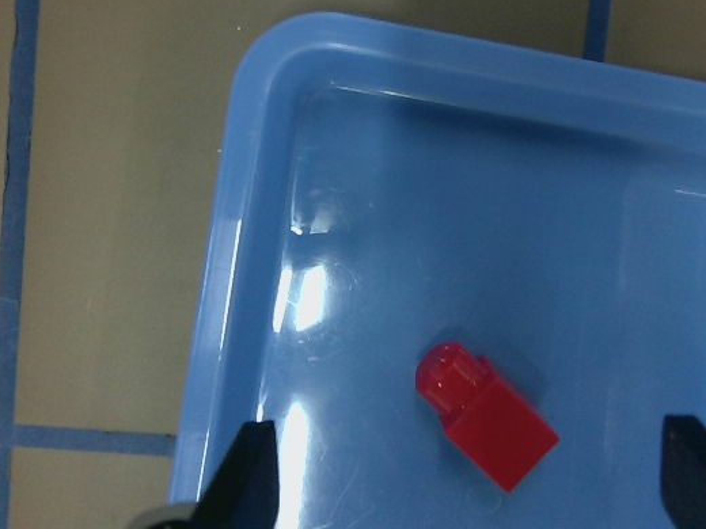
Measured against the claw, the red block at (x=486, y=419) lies right.
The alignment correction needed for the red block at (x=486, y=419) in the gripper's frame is 15 millimeters to the right and 38 millimeters down.
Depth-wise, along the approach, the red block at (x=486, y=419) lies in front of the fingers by 88 millimeters.
